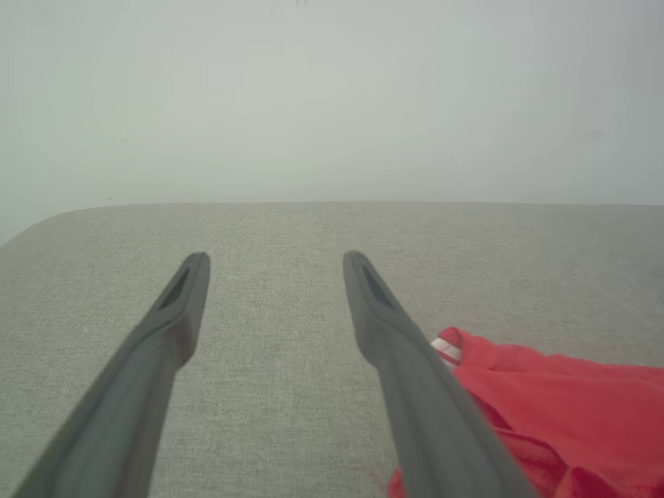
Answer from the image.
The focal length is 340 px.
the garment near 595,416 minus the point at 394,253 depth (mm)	-167
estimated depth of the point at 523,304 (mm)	308
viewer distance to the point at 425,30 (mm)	535
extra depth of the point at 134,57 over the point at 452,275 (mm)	168
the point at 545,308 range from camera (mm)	307
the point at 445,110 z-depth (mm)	604
